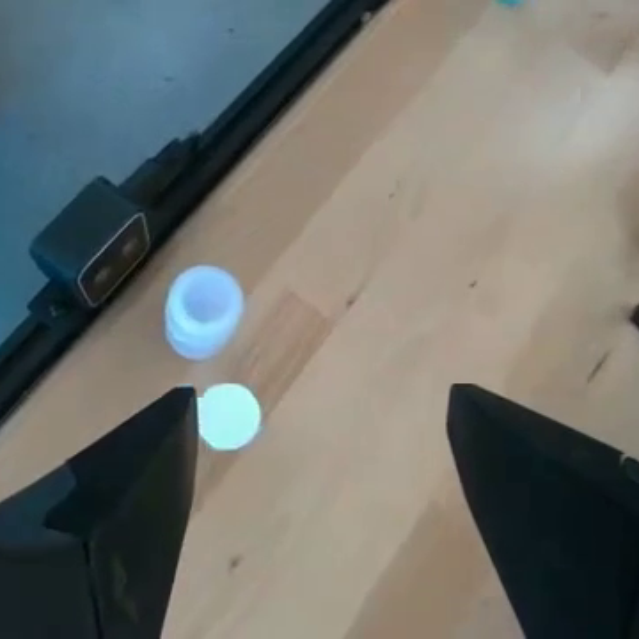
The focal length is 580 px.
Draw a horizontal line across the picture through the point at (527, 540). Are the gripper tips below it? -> No.
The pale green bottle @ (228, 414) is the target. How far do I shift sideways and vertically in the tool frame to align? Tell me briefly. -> You'd move 29 millimetres left and 61 millimetres down.
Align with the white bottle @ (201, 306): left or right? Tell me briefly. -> Left, I think.
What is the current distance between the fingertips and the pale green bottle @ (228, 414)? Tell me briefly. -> The pale green bottle @ (228, 414) is 126 millimetres away.
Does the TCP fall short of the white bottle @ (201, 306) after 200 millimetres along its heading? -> no
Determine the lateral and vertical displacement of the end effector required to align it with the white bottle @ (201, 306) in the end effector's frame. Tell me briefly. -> Move the gripper 41 millimetres left and 23 millimetres down.
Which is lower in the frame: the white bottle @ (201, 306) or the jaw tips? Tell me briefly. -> The jaw tips are lower in the frame.
